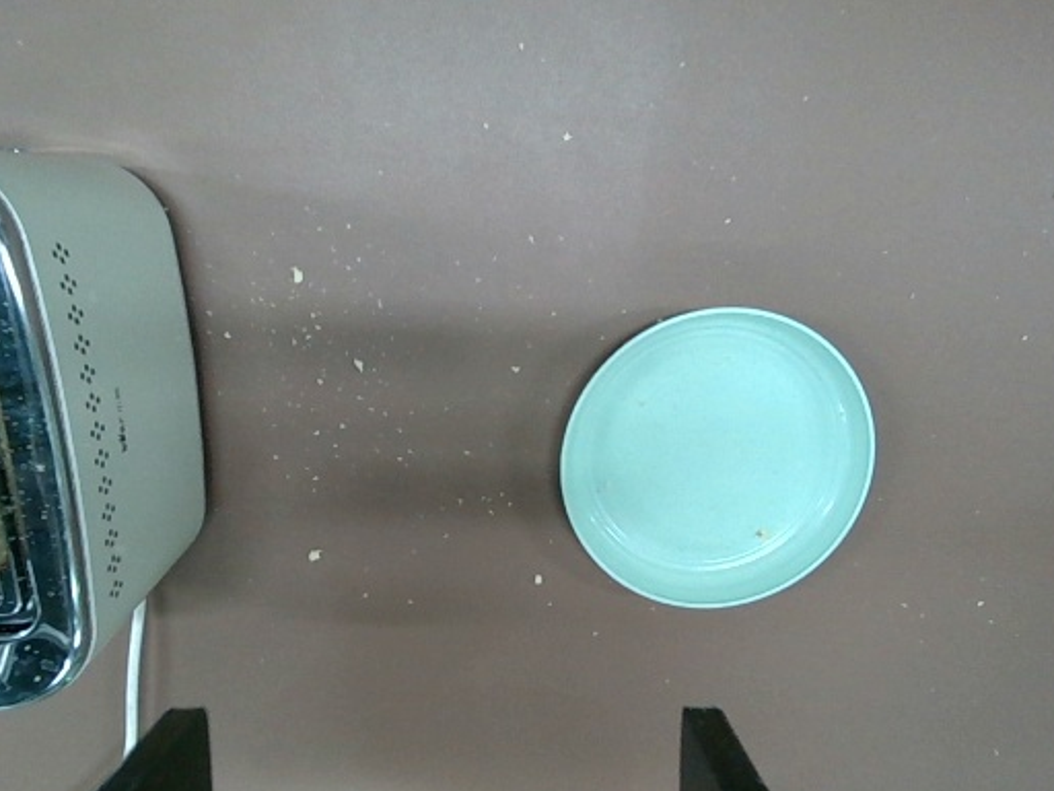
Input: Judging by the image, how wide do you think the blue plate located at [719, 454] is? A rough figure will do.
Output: Around 20 centimeters across.
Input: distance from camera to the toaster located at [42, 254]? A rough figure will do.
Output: I'd say 32 centimeters.
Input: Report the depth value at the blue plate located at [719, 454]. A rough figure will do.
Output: I'd say 52 centimeters.
